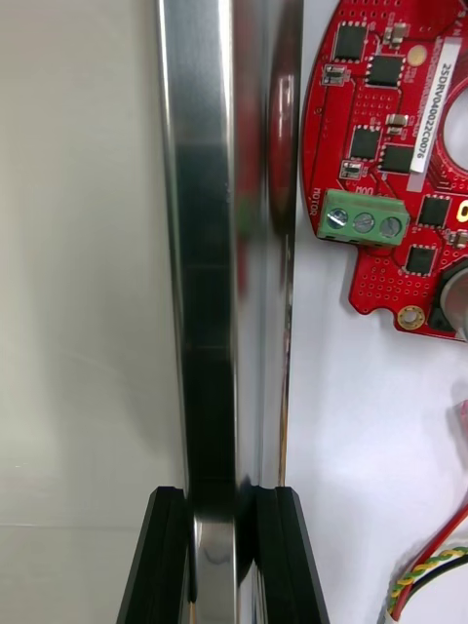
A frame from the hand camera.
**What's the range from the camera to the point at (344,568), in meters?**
0.301

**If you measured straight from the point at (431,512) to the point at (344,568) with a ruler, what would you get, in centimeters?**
8.2

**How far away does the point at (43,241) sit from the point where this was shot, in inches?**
9.1

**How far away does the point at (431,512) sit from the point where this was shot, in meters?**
0.281

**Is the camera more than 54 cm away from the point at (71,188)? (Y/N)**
N

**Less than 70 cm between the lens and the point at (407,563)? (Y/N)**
Y

